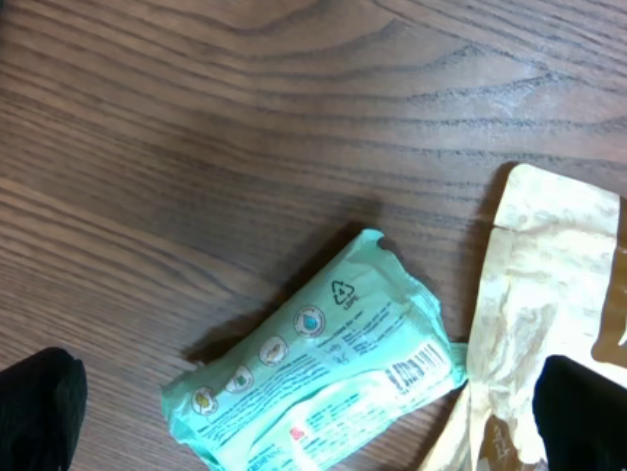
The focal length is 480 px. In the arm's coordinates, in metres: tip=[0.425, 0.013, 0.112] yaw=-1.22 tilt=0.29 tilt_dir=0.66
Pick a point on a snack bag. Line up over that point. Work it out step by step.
Snack bag: pixel (349, 359)
Where the gripper would land: (325, 239)
Offset right in the picture: about 0.012 m
Offset up in the picture: about -0.044 m
Picture right, in the arm's axes = (cos(yaw), sin(yaw)) = (cos(-1.22), sin(-1.22)) = (0.344, -0.939)
Picture up, in the arm's axes = (-sin(yaw), cos(yaw)) = (0.939, 0.344)
Move = offset right * picture right + offset up * picture up = 0.012 * (0.344, -0.939) + (-0.044) * (0.939, 0.344) = (-0.037, -0.026) m
New position = tip + move = (0.425, 0.013) + (-0.037, -0.026) = (0.388, -0.013) m
Length of the move = sqrt((-0.037)^2 + (-0.026)^2) = 0.045 m
Lined up before moving (within 0.02 m)? 0.045 >= 0.02, so no
